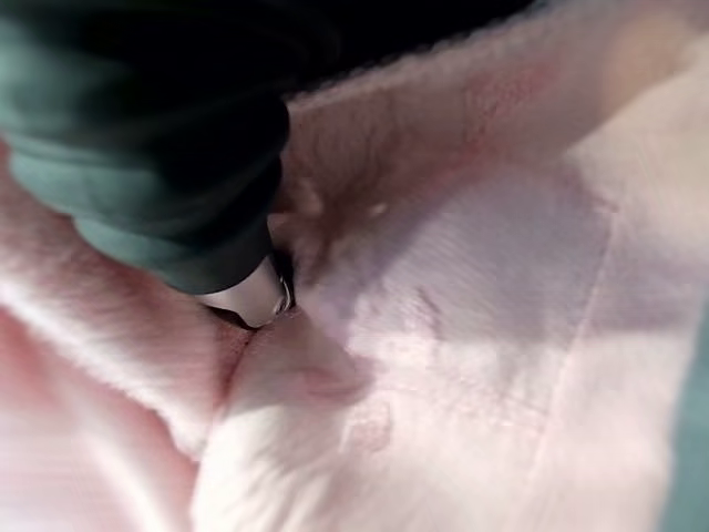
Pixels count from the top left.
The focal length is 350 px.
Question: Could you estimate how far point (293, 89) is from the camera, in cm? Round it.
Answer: 8 cm or so.

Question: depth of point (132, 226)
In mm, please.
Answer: Looks like 70 mm.

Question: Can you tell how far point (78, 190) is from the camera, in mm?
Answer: Depth: 61 mm.

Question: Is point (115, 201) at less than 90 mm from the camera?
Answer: Yes

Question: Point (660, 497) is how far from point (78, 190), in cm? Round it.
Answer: 17 cm

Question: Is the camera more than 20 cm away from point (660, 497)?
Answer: No

